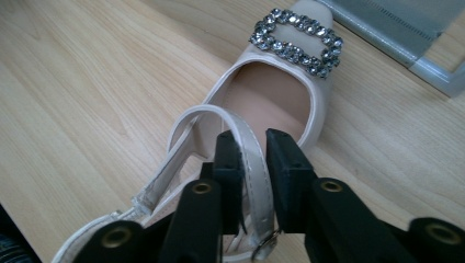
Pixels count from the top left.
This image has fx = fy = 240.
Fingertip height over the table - 2.8 inches
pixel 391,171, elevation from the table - 0.0 inches
